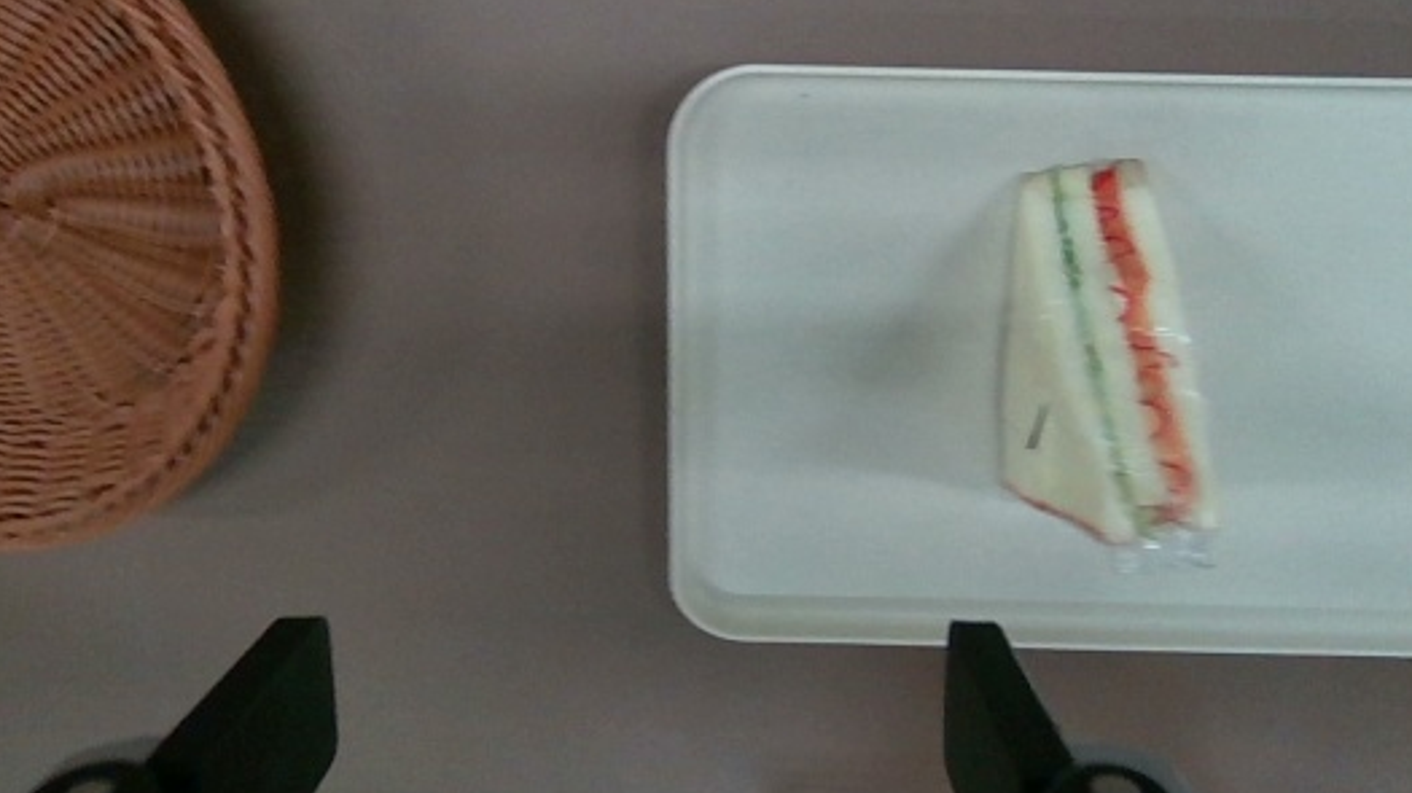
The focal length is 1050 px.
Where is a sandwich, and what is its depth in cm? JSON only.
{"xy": [1109, 353], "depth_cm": 37.7}
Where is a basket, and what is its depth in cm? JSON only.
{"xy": [20, 205], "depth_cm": 41.9}
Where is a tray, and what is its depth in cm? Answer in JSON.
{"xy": [827, 444], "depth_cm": 46.2}
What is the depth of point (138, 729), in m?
0.532
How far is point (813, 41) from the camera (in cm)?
40.3
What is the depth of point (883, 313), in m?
0.440
